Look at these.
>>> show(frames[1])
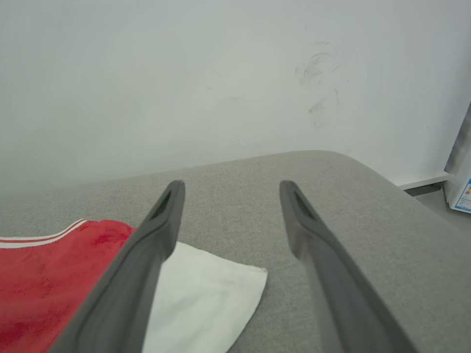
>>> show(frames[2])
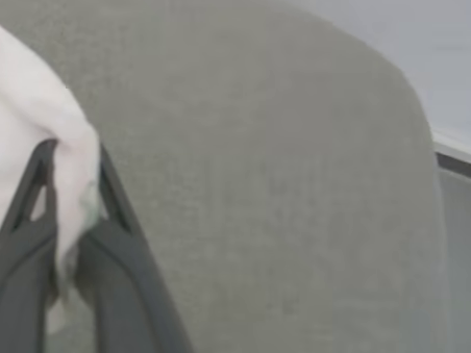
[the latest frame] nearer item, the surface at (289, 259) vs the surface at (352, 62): the surface at (289, 259)
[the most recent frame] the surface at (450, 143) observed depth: 0.889 meters
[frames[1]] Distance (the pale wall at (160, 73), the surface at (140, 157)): 0.193 meters
